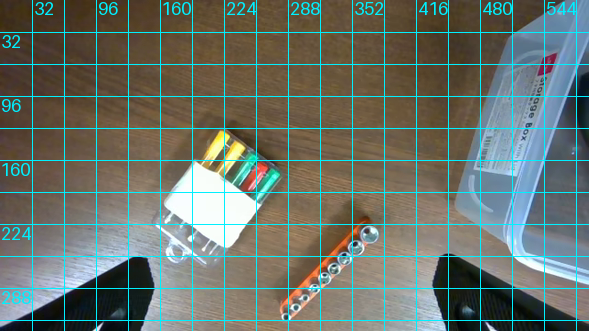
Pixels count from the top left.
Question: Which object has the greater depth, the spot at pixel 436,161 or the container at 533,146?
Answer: Probably the spot at pixel 436,161.

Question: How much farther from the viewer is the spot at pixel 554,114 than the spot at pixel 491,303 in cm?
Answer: The spot at pixel 554,114 sits 9.7 cm further back.

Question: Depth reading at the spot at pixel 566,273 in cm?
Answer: Depth: 17.4 cm.

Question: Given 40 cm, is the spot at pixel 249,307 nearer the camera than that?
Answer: Yes.

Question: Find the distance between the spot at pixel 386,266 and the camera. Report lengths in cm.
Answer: It's roughly 27.8 cm from the lens.

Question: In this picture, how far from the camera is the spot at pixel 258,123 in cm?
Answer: That's 27.6 cm.

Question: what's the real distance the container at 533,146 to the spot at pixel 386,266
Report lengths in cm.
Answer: 15.9 cm or so.

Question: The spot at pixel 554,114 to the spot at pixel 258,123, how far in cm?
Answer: Estimated: 21.1 cm.

